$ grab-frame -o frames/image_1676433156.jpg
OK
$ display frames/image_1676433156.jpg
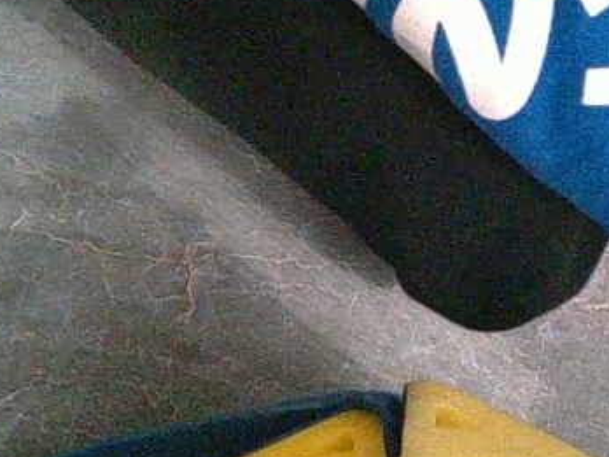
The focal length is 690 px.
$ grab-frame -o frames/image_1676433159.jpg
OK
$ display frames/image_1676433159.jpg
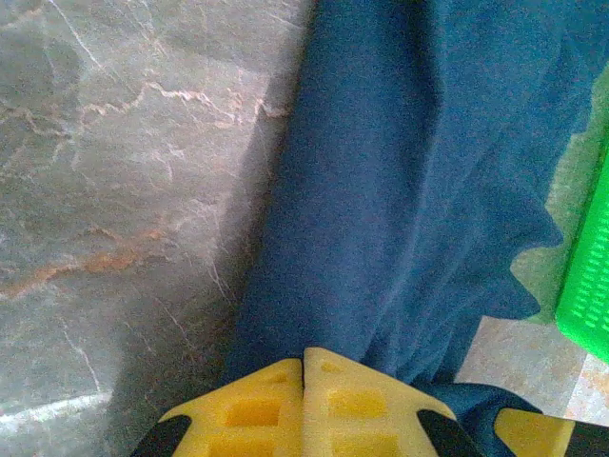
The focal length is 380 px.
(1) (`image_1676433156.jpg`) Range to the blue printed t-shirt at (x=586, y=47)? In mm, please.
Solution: 108 mm
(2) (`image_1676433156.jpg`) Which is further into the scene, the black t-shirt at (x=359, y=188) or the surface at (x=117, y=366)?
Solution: the surface at (x=117, y=366)
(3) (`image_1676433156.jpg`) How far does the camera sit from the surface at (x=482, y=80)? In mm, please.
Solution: 112 mm
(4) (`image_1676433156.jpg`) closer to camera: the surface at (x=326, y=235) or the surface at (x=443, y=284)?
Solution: the surface at (x=443, y=284)
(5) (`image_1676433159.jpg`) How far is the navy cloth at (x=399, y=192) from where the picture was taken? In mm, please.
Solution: 146 mm
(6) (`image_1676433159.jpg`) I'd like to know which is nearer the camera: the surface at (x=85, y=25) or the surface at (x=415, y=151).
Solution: the surface at (x=85, y=25)
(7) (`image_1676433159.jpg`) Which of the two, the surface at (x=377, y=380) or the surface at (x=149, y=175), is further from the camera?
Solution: the surface at (x=149, y=175)
